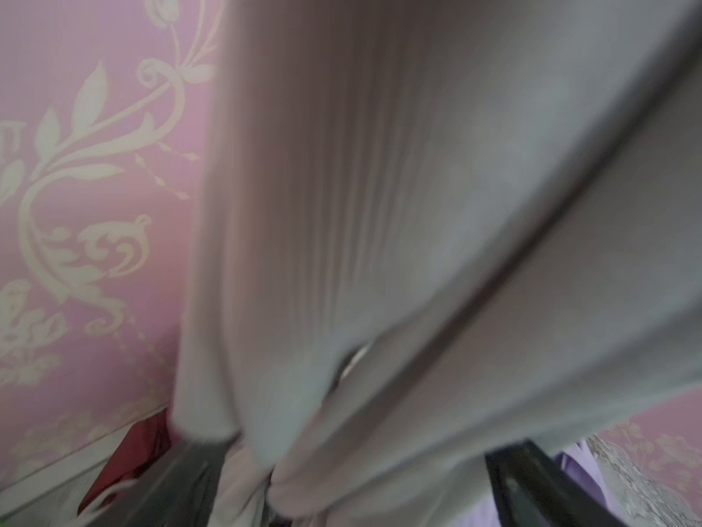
Q1. Compared with the jaws, is the dark red cloth @ (148, 440) on the left or the right?
A1. left

Q2. State the gripper-frame displacement from the fingertips to the lilac cloth @ (575, 460). Report lengths in cm. Positive means left and up and forward.
A2. (-17.9, -15.3, 8.1)

Q3. Is the dark red cloth @ (148, 440) still farther away than 7cm along the line the tool tip is pointing? Yes or no?
A3. yes

Q4. Quick one: in the hand's frame, is the dark red cloth @ (148, 440) up or down from the tool line, and how far? Report lengths in cm. Count up as positive.
A4. -16.5

